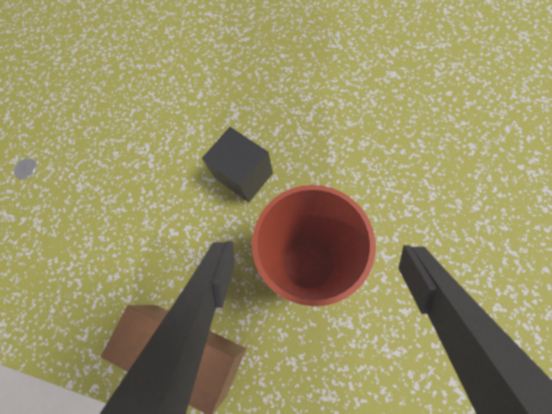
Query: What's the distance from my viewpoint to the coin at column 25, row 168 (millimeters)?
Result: It's roughly 301 mm from the lens.
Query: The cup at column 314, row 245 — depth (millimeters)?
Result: I'd estimate 253 mm.
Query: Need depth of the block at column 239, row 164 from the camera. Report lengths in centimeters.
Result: That's 23.9 cm.
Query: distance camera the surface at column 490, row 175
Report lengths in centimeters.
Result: I'd say 26.4 cm.
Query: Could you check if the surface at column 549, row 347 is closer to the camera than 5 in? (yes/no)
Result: no
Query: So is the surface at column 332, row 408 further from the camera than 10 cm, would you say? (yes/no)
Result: yes
